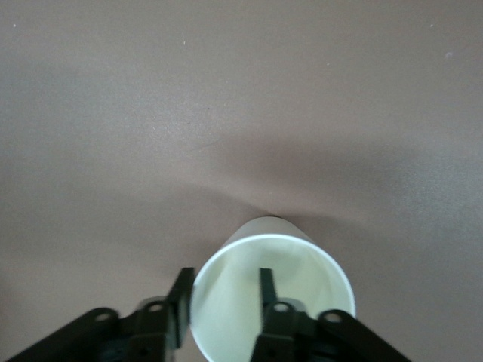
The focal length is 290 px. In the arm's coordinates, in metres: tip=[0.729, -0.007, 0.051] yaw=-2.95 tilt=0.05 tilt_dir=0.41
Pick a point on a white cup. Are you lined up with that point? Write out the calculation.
White cup: pixel (225, 307)
Going straight down, the gripper lands at: (228, 281)
Offset right in the picture ≈ -0.001 m
Offset up in the picture ≈ -0.008 m
Picture right, in the arm's axes = (cos(yaw), sin(yaw)) = (cos(-2.95), sin(-2.95)) = (-0.982, -0.190)
Picture up, in the arm's axes = (-sin(yaw), cos(yaw)) = (0.190, -0.982)
Move = offset right × picture right + offset up × picture up = -0.001 × (-0.982, -0.190) + (-0.008) × (0.190, -0.982) = (-0.001, 0.008) m
New position = tip + move = (0.729, -0.007) + (-0.001, 0.008) = (0.728, 0.001) m
Distance to move = √((-0.001)² + 0.008²) = 0.008 m
Lined up (within 0.02 m)? 0.008 < 0.02, so yes
